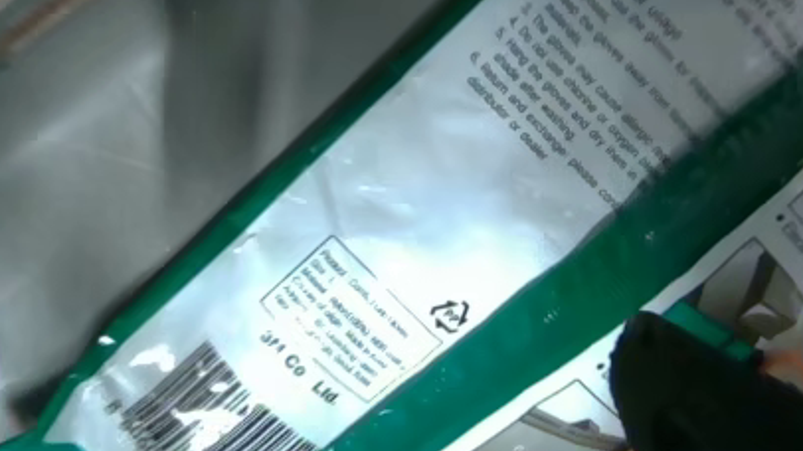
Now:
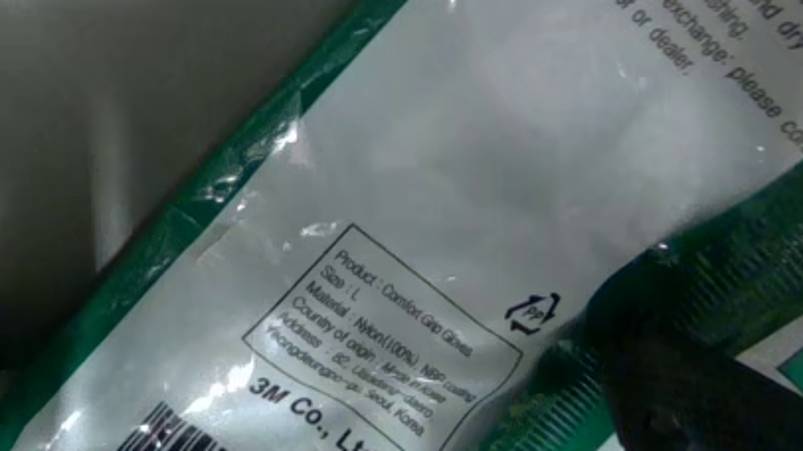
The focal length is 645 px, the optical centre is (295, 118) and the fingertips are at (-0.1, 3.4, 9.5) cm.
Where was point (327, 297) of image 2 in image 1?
[313, 279]
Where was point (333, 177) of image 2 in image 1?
[321, 208]
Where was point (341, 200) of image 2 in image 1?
[326, 221]
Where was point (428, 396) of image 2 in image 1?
[375, 362]
